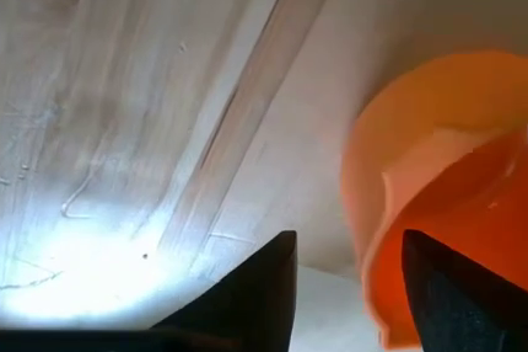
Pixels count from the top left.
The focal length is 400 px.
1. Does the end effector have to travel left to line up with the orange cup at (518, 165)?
No.
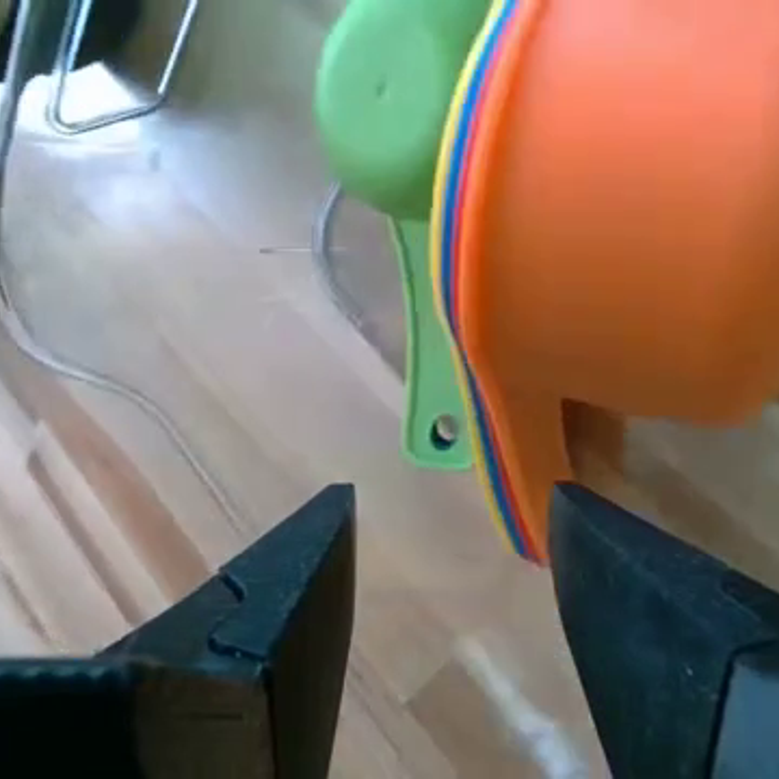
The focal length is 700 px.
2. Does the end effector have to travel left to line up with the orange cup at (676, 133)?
No.
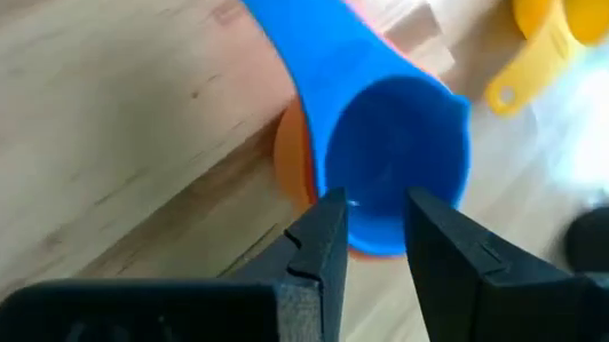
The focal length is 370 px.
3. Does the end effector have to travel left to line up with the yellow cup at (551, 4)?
No.
